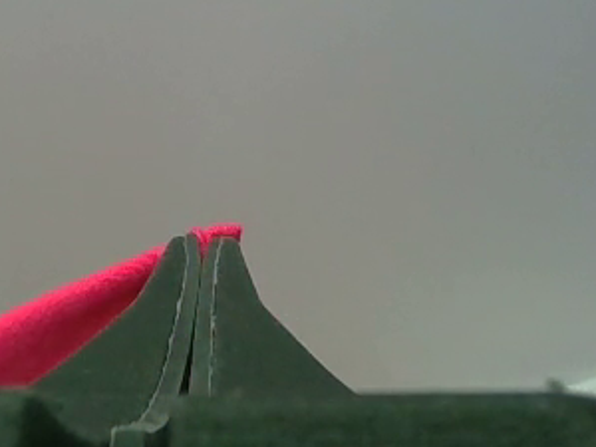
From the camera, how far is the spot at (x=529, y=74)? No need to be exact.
It's 62 centimeters away.
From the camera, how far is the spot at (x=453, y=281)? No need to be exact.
It's 73 centimeters away.
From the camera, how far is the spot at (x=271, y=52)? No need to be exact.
It's 61 centimeters away.
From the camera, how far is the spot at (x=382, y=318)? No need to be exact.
It's 76 centimeters away.
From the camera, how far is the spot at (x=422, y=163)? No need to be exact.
It's 66 centimeters away.
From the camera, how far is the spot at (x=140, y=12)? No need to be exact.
It's 59 centimeters away.
